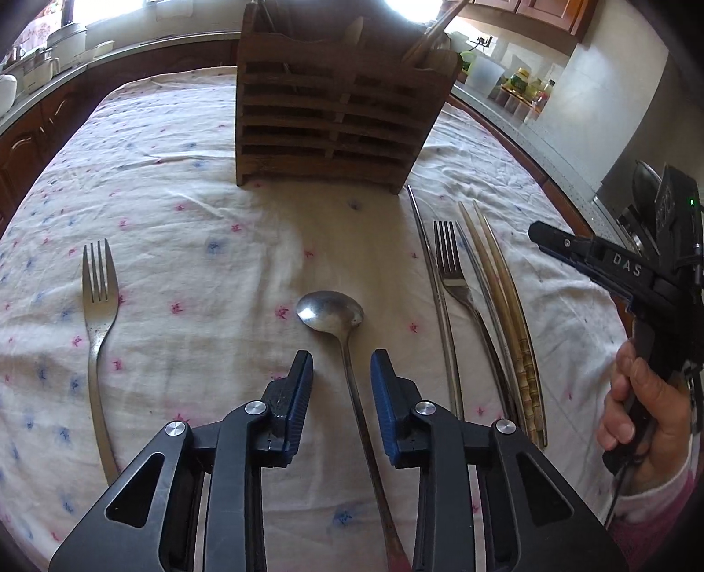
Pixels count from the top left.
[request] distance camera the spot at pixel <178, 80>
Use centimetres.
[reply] Approx. 30cm.
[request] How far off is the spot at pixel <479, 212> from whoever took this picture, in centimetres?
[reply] Approx. 25cm.
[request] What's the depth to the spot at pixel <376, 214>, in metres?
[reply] Approx. 0.20m.
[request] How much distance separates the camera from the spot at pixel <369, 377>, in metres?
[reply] Approx. 0.13m.
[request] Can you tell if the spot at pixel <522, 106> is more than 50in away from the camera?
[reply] No.
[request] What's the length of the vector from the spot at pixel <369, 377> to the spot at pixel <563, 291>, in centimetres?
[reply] Approx. 25cm.
